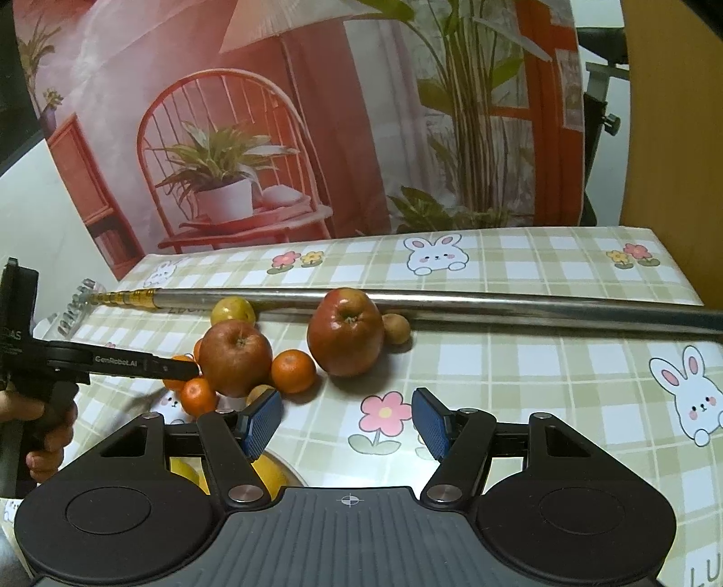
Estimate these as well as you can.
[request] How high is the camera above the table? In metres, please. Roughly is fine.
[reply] 0.23 m
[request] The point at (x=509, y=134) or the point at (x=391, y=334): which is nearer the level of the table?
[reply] the point at (x=391, y=334)
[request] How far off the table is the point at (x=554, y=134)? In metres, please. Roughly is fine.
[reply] 0.09 m
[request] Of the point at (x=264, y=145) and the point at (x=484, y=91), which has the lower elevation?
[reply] the point at (x=264, y=145)
